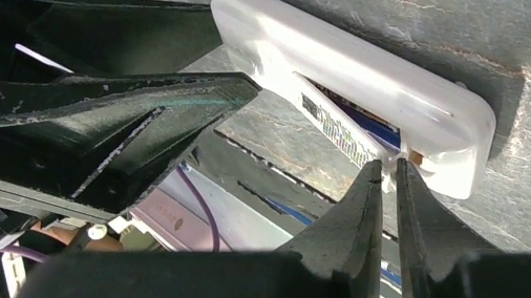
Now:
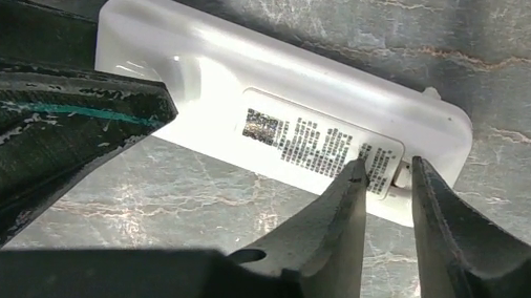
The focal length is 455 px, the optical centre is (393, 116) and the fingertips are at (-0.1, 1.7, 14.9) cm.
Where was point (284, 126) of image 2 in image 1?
[320, 108]
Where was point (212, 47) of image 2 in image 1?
[271, 40]
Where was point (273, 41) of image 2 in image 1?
[321, 28]
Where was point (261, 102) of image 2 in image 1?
[304, 87]
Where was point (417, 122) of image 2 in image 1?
[423, 115]
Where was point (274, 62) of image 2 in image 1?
[307, 52]
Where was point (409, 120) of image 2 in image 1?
[416, 112]
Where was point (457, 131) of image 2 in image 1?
[459, 128]
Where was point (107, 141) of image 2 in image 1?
[211, 116]
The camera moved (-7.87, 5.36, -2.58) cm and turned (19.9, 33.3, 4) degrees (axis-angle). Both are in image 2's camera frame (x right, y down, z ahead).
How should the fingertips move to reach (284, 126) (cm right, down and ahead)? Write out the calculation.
In image 1: (320, 108)
Lens distortion: small
With the camera's turn undone = (320, 108) rotated by (-19.9, -33.3, -4) degrees = (-40, 324)
Disparity in x = -40 - 284 = -324 px
Pixels from centre = -40 - 393 = -433 px
Depth = (focal length * move right - pixels from centre * move ahead) / disparity = (455 * (-7.87) - (-433) * (-2.58)) / (-324) = (-3580.85 - 1117.14) / (-324) = -4697.99 / (-324) = 14.5 cm
Right of the camera = (x - centre x) * depth / focal length = (284 - 393) * 14.5 / 455 = -3.5 cm
Down from the camera = (y - centre y) * depth / focal length = (126 - 116) * 14.5 / 455 = 0.3 cm
From the fingertips = (right, down, depth) - fingertips = (-3.5, 0.3, 14.5) - (-0.1, 1.7, 14.9) = (-3.4, -1.4, -0.4) cm
Between the fingers? maybe
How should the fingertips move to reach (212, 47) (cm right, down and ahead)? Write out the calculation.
In image 1: (271, 40)
Lens distortion: small
With the camera's turn undone = (271, 40) rotated by (-19.9, -33.3, -4) degrees = (-125, 233)
Disparity in x = -125 - 212 = -337 px
Pixels from centre = -125 - 393 = -518 px
Depth = (focal length * move right - pixels from centre * move ahead) / disparity = (455 * (-7.87) - (-518) * (-2.58)) / (-337) = (-3580.85 - 1336.44) / (-337) = -4917.29 / (-337) = 14.6 cm
Right of the camera = (x - centre x) * depth / focal length = (212 - 393) * 14.6 / 455 = -5.8 cm
Down from the camera = (y - centre y) * depth / focal length = (47 - 116) * 14.6 / 455 = -2.2 cm
From the fingertips = (right, down, depth) - fingertips = (-5.8, -2.2, 14.6) - (-0.1, 1.7, 14.9) = (-5.7, -3.9, -0.3) cm
Between the fingers? no
